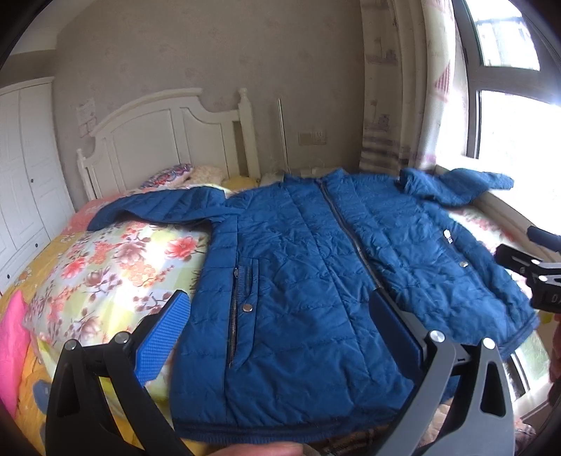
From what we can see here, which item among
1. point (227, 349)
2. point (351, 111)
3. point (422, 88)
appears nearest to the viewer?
point (227, 349)

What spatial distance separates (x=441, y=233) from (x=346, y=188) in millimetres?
286

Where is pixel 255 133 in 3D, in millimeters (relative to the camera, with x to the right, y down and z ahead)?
(-150, -588, 1208)

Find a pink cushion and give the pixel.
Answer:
(14, 337)

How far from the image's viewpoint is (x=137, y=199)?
497 millimetres

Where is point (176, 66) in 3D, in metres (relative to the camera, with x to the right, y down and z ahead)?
(-0.654, -1.034, 0.956)

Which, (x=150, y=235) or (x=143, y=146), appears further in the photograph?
(x=143, y=146)

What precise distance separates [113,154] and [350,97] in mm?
1675

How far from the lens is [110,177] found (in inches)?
49.52

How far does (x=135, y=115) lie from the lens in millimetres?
1051

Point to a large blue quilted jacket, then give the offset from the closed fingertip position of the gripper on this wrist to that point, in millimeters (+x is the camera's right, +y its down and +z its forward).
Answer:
[309,281], offset (38, 31, 147)

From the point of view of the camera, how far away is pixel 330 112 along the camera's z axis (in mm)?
1152

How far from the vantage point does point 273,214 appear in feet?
1.56

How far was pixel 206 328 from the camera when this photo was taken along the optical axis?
0.753 ft

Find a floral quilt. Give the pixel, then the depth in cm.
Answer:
(116,267), 31.9 cm

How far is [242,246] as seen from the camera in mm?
368

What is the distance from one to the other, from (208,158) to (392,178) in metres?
1.07

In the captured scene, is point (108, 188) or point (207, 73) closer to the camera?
point (207, 73)

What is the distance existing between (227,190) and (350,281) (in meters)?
0.52

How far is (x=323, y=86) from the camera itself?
1067mm

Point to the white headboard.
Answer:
(168, 140)
